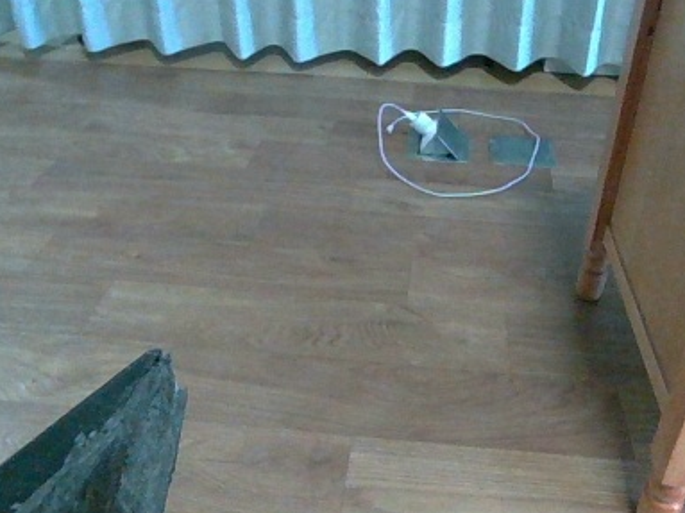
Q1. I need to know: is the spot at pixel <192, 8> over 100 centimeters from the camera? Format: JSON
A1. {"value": true}

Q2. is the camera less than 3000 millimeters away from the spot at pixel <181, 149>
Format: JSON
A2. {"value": true}

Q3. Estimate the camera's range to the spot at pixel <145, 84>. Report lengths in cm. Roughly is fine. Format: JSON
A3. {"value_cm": 156}

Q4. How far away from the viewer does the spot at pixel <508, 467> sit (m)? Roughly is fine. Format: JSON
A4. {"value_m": 0.74}

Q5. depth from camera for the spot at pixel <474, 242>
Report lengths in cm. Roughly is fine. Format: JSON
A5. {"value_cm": 108}

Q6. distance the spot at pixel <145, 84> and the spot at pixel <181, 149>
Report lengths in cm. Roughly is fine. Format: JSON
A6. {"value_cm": 33}

